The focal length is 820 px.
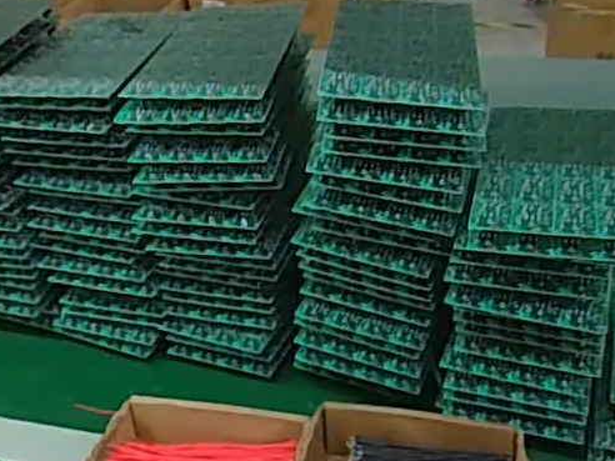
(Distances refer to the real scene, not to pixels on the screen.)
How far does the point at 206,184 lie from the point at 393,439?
0.766 ft

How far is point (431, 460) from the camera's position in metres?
0.60

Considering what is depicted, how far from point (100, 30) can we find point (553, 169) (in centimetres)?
40.6

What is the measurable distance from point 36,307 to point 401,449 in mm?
372

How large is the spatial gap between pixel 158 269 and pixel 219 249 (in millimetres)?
84

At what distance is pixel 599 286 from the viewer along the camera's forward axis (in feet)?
1.81

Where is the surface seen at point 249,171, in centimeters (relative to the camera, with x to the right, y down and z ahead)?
(-4.2, -4.2, 59.7)

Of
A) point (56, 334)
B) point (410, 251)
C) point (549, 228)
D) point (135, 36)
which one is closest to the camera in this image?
point (549, 228)

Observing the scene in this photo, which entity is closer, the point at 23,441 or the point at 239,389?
the point at 23,441

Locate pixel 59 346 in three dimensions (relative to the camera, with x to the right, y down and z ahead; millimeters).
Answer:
(-237, 111, 791)

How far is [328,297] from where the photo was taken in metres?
0.66

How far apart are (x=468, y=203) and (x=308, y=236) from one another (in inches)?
4.93

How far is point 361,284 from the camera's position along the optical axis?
0.64m

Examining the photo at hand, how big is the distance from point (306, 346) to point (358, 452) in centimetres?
10.5

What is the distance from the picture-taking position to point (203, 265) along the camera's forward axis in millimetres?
684

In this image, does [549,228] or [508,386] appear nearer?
[549,228]

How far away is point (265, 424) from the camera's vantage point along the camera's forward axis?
0.60 metres

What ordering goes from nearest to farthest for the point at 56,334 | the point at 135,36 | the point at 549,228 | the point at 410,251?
1. the point at 549,228
2. the point at 410,251
3. the point at 135,36
4. the point at 56,334

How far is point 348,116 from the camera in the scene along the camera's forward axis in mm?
533

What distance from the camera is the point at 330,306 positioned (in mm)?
658

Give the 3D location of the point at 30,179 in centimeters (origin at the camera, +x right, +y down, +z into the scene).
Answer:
(-22.9, -4.2, 68.5)

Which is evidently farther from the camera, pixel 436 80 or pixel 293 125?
pixel 293 125

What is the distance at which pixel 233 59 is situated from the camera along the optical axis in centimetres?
63.3
